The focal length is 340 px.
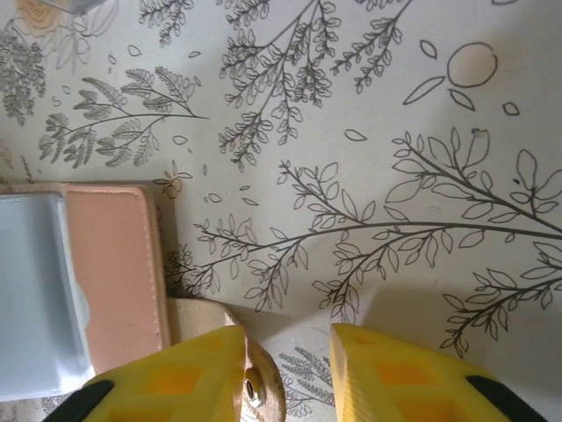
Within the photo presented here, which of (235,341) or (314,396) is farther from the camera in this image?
(314,396)

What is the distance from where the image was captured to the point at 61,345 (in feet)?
0.512

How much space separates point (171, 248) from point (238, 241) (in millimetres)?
32

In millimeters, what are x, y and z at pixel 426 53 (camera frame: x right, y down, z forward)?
(31, -34, 73)

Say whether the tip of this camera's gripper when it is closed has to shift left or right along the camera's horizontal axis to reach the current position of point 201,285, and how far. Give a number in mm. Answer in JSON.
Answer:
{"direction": "left", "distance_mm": 30}

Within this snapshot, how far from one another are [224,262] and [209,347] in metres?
0.040

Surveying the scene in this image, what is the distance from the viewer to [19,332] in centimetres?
15.4

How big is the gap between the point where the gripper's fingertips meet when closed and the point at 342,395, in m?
0.021

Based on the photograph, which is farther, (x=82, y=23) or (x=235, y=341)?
(x=82, y=23)

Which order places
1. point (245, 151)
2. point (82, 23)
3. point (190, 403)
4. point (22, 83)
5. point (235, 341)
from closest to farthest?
point (190, 403) < point (235, 341) < point (245, 151) < point (82, 23) < point (22, 83)

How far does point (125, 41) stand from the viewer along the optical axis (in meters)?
0.121

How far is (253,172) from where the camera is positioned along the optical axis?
0.334ft

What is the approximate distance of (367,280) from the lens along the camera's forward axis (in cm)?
8.9

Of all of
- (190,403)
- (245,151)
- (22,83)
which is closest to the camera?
(190,403)

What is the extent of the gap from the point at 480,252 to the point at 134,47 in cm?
12.4

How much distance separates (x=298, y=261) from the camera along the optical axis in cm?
9.9

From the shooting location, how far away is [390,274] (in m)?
0.085

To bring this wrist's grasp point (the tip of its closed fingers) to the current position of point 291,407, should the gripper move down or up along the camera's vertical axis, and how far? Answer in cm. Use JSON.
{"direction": "down", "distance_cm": 2.8}

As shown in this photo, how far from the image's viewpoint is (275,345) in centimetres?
10.9

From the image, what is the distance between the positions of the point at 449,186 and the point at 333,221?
2.9 cm

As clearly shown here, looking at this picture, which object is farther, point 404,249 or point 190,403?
point 404,249

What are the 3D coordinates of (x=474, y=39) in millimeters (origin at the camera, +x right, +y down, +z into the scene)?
(38, -34, 68)

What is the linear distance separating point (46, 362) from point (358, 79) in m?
0.180

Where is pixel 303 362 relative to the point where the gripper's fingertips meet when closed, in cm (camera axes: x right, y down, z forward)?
(0.5, 1.1, 1.1)

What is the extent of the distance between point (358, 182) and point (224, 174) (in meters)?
0.043

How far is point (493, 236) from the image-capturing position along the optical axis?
7.2 cm

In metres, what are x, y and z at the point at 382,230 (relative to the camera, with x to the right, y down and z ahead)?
(0.024, 0.005, 0.085)
